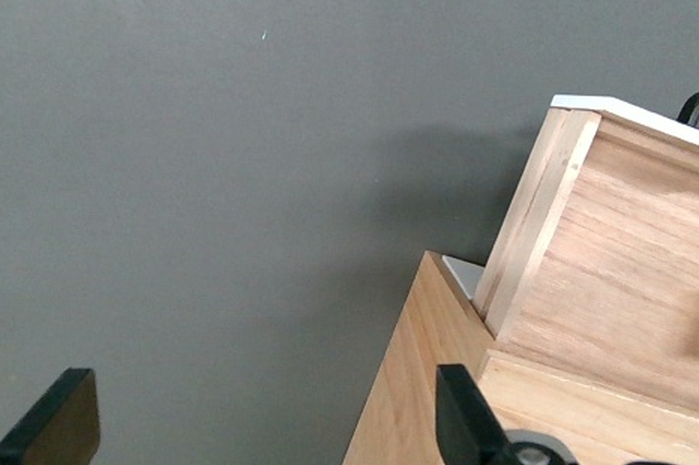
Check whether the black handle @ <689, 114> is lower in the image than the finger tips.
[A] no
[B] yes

A

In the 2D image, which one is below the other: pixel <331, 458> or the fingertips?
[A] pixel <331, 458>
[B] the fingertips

A

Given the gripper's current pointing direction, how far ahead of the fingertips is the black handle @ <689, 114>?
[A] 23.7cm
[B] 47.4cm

A

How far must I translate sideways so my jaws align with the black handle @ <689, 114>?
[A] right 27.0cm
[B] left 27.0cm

A

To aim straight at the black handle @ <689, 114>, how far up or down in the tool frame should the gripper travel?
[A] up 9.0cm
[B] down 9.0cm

A

